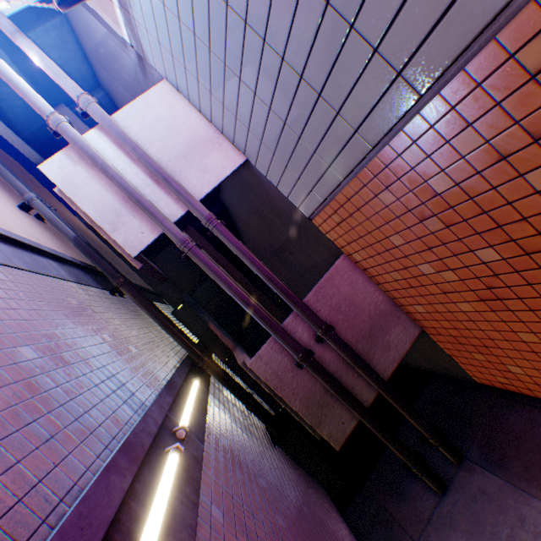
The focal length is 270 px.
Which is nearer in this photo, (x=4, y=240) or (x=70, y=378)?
(x=70, y=378)

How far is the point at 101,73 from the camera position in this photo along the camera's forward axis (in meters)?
6.98

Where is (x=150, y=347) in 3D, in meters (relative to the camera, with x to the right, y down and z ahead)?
(-2.04, 1.32, 4.62)

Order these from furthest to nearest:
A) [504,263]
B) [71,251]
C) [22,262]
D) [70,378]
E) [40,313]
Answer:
1. [71,251]
2. [22,262]
3. [504,263]
4. [40,313]
5. [70,378]

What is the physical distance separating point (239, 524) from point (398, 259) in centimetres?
367

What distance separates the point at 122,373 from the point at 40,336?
3.03 feet

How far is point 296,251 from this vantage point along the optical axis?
666 cm

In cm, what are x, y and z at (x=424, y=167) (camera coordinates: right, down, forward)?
(155, -103, 271)

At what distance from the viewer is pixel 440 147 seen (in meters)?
2.46

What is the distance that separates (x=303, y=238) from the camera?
19.1 feet

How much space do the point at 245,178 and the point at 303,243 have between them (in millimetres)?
1843

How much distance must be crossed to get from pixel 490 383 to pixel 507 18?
5424 millimetres

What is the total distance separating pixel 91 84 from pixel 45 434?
9.15m

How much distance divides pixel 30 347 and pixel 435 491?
589 centimetres

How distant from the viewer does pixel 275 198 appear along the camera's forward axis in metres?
5.39

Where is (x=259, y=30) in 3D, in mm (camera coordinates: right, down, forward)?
(-112, -2545, 2873)

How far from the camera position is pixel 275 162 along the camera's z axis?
4484 millimetres

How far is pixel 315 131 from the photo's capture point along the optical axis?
3365 millimetres

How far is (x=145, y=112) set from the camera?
189 inches

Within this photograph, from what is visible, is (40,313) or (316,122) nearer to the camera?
(40,313)

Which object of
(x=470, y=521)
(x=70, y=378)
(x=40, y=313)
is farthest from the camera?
(x=470, y=521)

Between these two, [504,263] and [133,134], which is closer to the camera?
[504,263]

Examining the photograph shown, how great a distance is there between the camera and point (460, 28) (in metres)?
1.81
